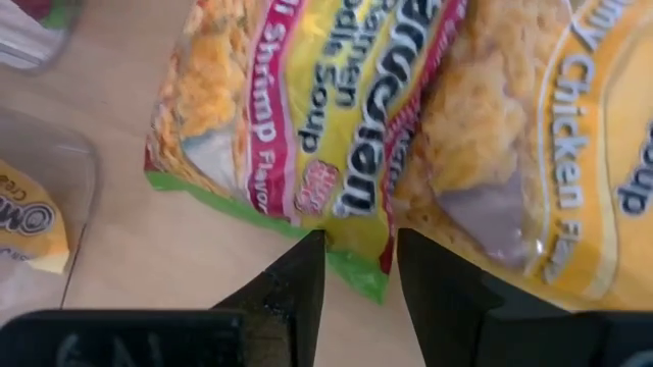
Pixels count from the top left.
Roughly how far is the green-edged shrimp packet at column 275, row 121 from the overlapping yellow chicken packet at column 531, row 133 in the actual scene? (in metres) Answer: 0.077
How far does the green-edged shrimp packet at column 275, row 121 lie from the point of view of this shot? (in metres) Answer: 0.106
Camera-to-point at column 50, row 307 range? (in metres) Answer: 0.173
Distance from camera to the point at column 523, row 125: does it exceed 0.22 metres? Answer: No.
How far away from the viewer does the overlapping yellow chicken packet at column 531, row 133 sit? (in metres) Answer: 0.096
